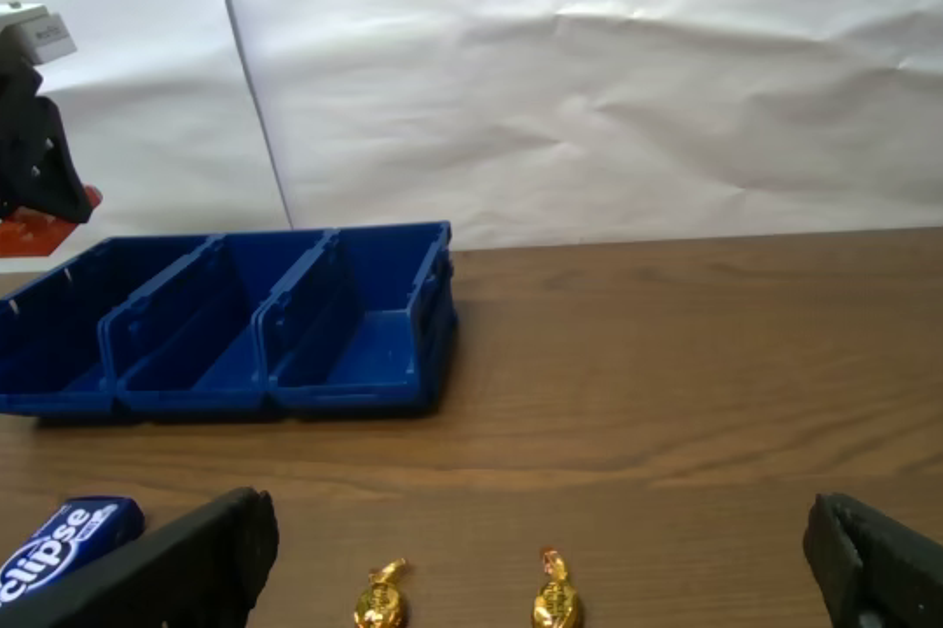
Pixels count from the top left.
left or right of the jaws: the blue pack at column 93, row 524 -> Easy: left.
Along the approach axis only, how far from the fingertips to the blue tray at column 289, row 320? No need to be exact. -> Estimated 26 centimetres.
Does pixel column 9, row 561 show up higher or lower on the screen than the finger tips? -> Pixel column 9, row 561 is lower in the image.
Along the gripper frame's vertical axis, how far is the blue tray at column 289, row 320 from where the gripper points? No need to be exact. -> It's 11 centimetres down in the gripper's frame.
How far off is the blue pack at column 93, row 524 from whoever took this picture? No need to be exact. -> Roughly 29 centimetres from the viewpoint.
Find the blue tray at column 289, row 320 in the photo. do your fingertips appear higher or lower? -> The fingertips are lower in the photo.
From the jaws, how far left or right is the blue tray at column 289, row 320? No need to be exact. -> Roughly 18 centimetres to the left.
